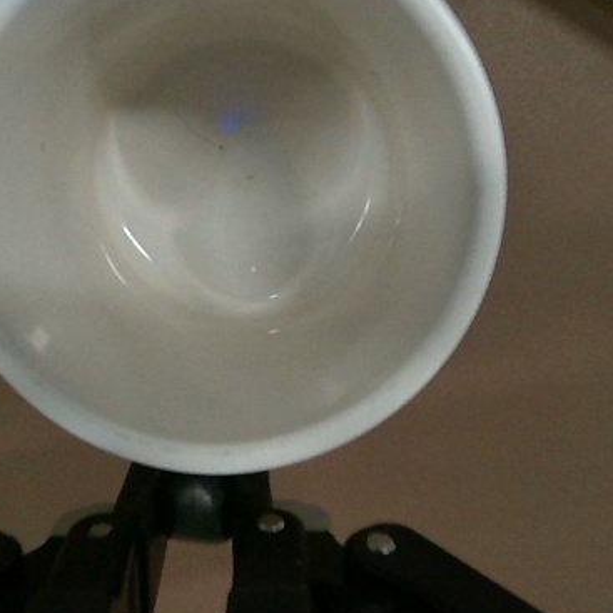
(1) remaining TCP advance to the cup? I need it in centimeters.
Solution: 1.9 centimeters
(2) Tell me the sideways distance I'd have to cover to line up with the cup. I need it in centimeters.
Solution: right 0.3 centimeters
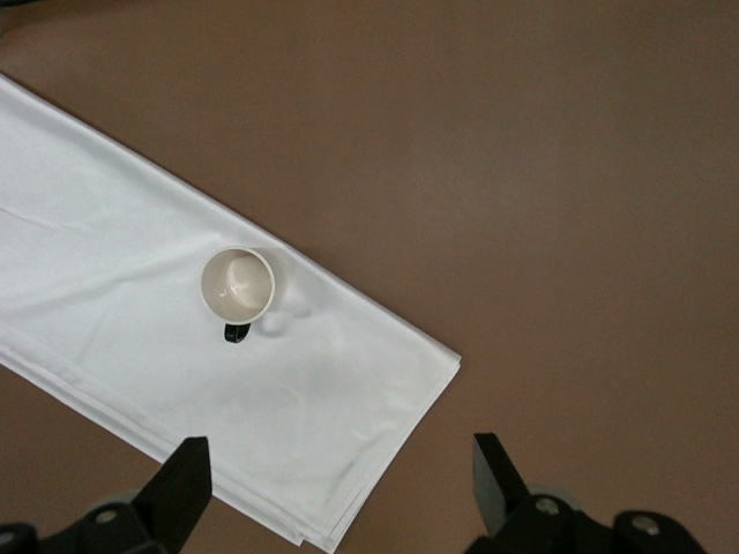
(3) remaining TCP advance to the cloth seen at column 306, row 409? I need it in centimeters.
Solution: 36.2 centimeters
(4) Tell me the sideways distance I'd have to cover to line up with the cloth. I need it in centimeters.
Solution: left 6.5 centimeters
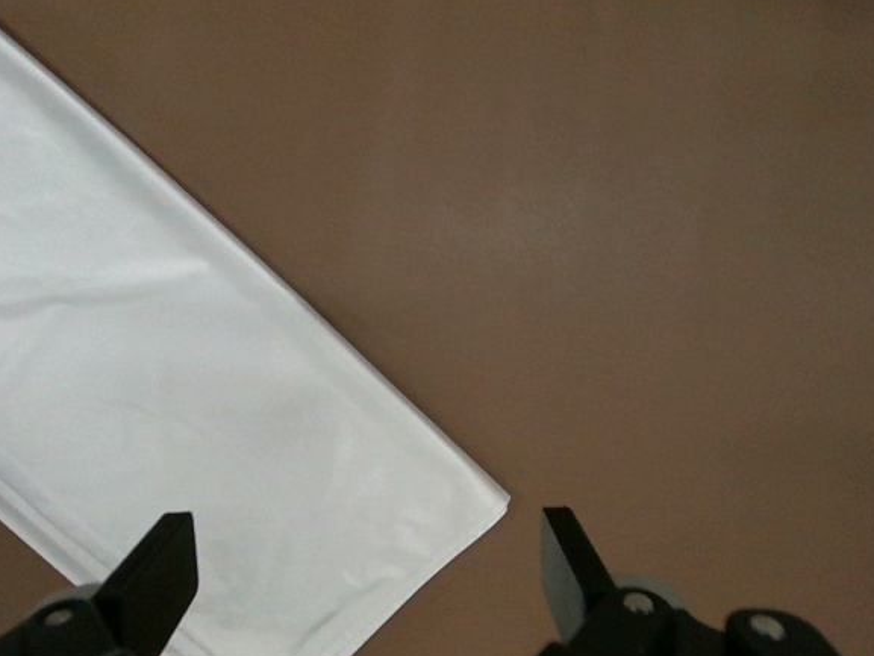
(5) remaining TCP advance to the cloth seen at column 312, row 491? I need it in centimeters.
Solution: 31.1 centimeters
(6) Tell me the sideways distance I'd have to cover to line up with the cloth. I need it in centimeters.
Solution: left 6.7 centimeters
